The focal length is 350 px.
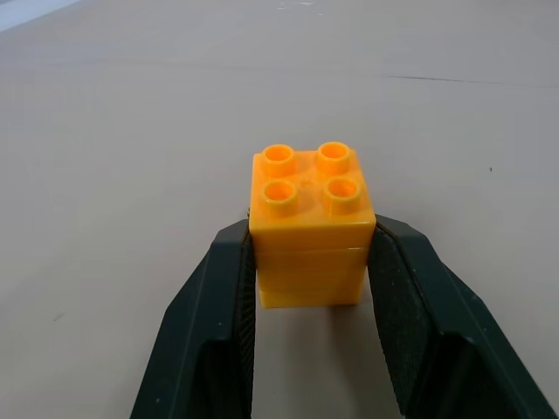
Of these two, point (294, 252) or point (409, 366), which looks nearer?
point (409, 366)

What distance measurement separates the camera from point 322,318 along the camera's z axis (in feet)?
0.318

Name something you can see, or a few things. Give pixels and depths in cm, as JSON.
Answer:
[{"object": "yellow-orange cube", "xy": [310, 201], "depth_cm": 8.7}]

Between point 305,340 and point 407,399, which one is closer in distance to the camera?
point 407,399

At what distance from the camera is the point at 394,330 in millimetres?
73

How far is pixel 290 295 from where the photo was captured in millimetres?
102

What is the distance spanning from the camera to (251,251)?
0.084 meters

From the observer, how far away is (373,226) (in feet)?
0.270

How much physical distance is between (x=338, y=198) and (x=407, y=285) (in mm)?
25

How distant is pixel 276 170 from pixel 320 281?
3.5cm

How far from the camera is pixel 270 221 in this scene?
0.084 meters

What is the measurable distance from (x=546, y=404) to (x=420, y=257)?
3.0 cm

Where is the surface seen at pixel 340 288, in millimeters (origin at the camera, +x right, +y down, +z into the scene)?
(18, 23, 103)

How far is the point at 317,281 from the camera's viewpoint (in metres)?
0.100

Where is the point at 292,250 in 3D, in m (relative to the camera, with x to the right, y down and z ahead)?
(0.003, 0.010, 0.089)

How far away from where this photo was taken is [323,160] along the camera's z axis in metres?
0.091

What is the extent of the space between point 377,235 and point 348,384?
0.125ft
